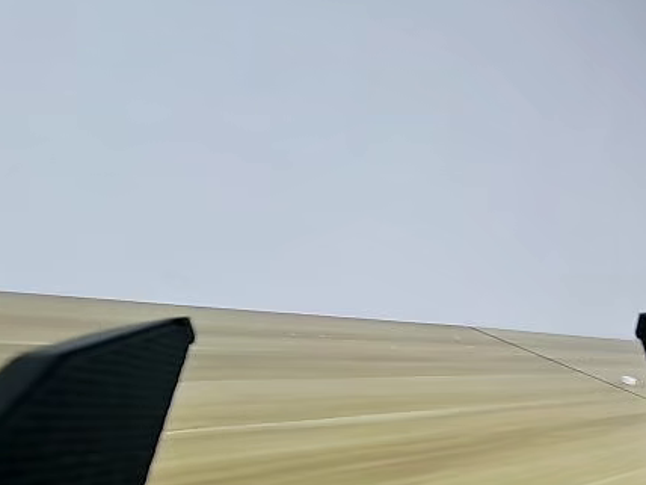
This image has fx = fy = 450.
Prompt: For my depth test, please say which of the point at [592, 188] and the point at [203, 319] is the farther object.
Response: The point at [592, 188].

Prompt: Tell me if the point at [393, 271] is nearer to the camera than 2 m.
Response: Yes.

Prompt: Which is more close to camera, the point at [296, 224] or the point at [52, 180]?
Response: The point at [52, 180].

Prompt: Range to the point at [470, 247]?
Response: 0.939 m.

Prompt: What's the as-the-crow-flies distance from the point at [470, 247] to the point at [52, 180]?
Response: 0.717 m.

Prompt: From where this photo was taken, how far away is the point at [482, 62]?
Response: 0.888 m.

